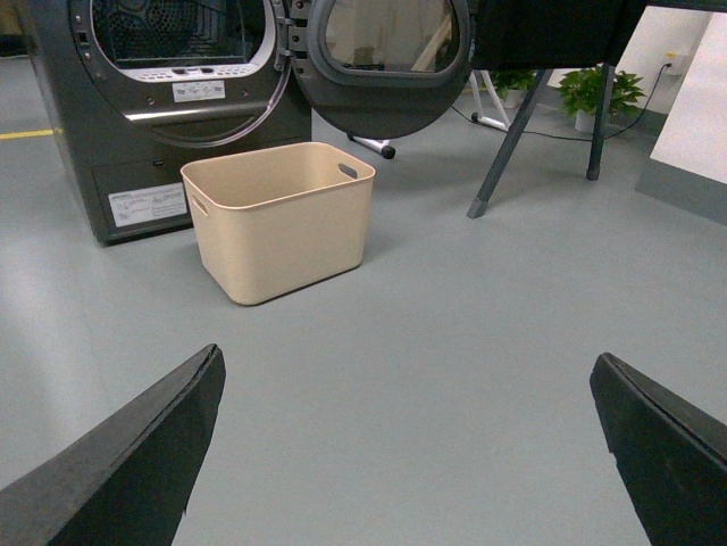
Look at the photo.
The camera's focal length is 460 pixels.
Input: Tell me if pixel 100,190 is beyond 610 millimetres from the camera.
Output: Yes.
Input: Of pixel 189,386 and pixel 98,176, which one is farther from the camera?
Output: Pixel 98,176.
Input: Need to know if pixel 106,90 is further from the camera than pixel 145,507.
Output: Yes.
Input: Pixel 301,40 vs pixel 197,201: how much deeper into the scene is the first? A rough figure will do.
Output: About 153 millimetres.
